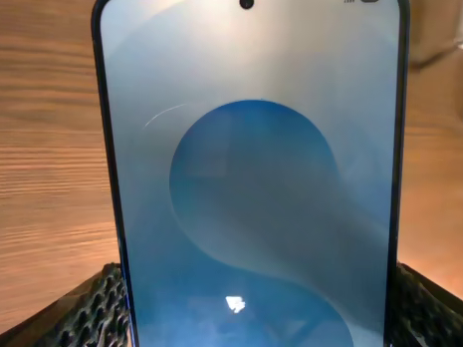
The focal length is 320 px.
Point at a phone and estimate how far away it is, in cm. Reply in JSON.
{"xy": [251, 76], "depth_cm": 7.7}
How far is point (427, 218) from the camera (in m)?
0.43
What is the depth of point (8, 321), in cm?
16.5
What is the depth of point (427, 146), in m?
0.38
